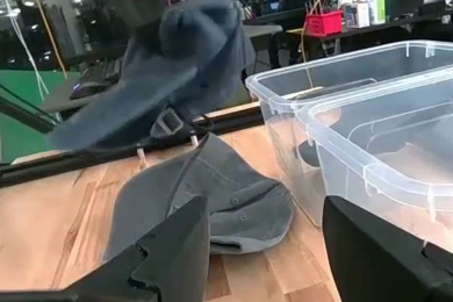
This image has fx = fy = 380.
At a constant speed, which of the hat at pixel (189, 51) or the grey cap at pixel (249, 199) would the camera reach sooner if heading straight for it? The hat.
Reading the image line by line, starting at the top like a page of text, which of the grey cap at pixel (249, 199) or the hat at pixel (189, 51) comes earlier? The hat.
If only the gripper can be moved, which way, right or left, should it go in the camera image to line up with the hat at pixel (189, 51)? Left.
Which statement about distance from the camera is true: the hat at pixel (189, 51) is nearer or the grey cap at pixel (249, 199) is nearer? The hat is nearer.
If the hat at pixel (189, 51) were removed, would the number of items to the left of the gripper, from the camera's view, go down? Yes.
